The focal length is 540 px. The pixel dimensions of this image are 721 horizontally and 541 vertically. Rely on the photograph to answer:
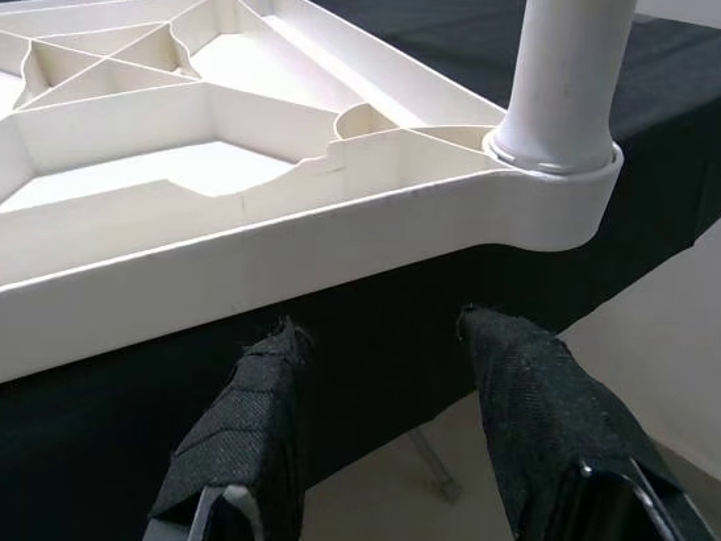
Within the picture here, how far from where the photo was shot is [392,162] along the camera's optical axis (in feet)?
0.724

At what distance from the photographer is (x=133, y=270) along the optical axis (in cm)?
15.2

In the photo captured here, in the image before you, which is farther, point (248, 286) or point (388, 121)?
point (388, 121)

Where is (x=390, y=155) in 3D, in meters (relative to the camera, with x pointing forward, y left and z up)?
(0.219, -0.012, 0.046)

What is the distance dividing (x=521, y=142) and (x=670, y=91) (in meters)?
0.197

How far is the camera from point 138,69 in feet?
0.999

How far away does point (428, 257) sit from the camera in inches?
7.86

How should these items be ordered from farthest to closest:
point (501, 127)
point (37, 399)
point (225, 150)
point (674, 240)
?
point (674, 240), point (225, 150), point (501, 127), point (37, 399)

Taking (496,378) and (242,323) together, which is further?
(242,323)

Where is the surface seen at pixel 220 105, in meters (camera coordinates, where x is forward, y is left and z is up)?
(0.278, 0.072, 0.084)

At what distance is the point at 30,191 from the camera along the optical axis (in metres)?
0.253

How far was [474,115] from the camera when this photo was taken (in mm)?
249

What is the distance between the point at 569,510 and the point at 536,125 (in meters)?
0.164

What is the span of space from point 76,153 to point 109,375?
5.89 inches

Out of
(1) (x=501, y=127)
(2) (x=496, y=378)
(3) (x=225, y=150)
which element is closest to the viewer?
(2) (x=496, y=378)

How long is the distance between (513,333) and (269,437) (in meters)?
0.043

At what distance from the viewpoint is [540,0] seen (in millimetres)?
181

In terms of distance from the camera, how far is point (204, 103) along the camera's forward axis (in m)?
0.279

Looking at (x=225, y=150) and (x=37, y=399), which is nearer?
(x=37, y=399)

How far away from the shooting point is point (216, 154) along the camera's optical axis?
0.278 m

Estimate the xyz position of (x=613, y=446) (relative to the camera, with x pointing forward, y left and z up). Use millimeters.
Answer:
(64, -30, -21)

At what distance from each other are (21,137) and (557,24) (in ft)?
0.779

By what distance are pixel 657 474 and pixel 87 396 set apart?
160mm
